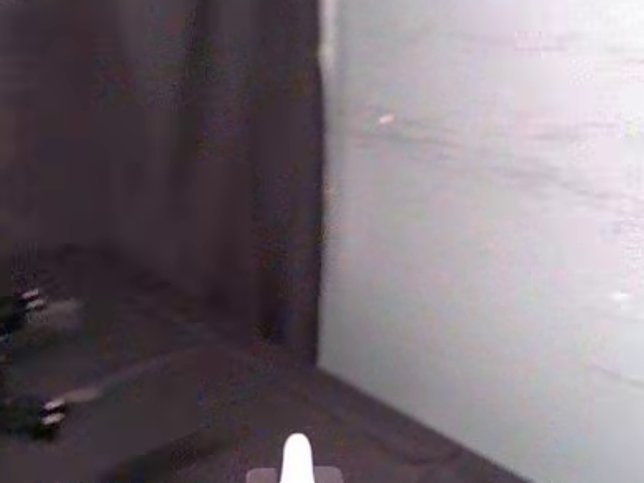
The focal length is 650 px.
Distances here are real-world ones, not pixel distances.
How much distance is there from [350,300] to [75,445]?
565 mm

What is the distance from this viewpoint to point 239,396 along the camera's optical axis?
55.7 cm

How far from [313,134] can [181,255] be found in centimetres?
25.9

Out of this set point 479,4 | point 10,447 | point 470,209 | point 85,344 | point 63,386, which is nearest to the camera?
point 10,447

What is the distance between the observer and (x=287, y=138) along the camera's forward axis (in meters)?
0.907

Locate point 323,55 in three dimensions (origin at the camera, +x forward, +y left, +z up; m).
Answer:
(0.892, -0.001, 0.253)

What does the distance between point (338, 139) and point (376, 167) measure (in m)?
0.077

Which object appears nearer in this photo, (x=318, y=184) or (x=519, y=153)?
(x=519, y=153)

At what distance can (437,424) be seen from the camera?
0.927m

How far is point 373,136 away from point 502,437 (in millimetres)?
427

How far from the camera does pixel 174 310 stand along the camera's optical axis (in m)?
0.711

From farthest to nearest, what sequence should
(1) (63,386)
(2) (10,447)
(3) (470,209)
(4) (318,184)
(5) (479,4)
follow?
(4) (318,184), (3) (470,209), (5) (479,4), (1) (63,386), (2) (10,447)

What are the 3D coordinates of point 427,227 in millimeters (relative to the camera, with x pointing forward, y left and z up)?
(867, -135, 18)

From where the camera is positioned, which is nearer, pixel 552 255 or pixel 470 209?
pixel 552 255

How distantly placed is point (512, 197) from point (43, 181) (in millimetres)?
583

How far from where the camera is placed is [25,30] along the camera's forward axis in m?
0.741

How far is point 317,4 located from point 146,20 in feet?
0.739

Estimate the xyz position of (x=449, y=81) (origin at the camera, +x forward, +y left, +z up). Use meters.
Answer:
(0.800, -0.150, 0.191)

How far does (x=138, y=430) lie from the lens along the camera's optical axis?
19.83 inches

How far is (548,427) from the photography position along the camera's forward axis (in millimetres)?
812

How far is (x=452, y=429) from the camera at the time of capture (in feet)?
2.989

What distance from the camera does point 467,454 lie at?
1.646ft

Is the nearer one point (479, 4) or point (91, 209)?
point (479, 4)
